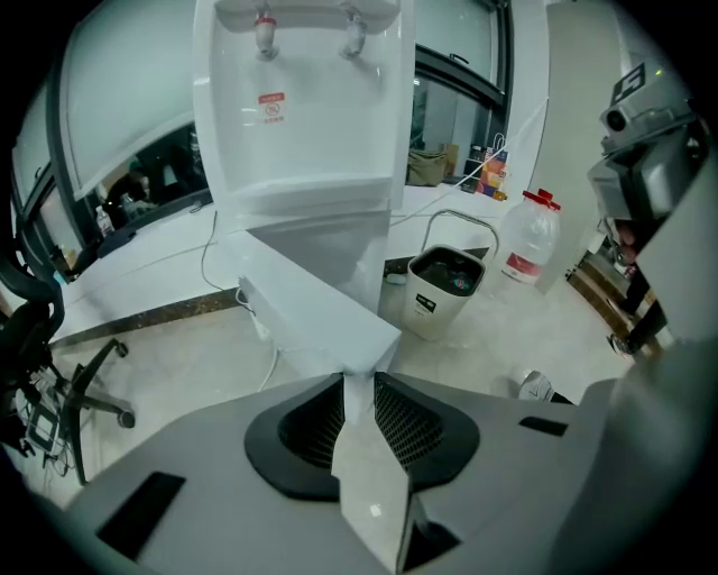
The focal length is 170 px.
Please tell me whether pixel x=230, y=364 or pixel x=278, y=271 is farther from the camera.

Of pixel x=230, y=364 and pixel x=278, y=271, the one sitting further away is pixel x=230, y=364.

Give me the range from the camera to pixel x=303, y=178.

Measured from the camera, pixel x=303, y=178 is 21.9 cm away.

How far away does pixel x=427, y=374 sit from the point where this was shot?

Pixel x=427, y=374 sits 46.3 cm from the camera.

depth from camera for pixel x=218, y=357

Seen from the camera, pixel x=218, y=357 lies at a depth of 45.8 cm.

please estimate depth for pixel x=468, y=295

The camera depth at pixel x=468, y=295 is 38.1 cm.

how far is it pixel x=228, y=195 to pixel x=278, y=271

Pixel x=228, y=195 and pixel x=278, y=271 sit about 15.9 cm from each other.

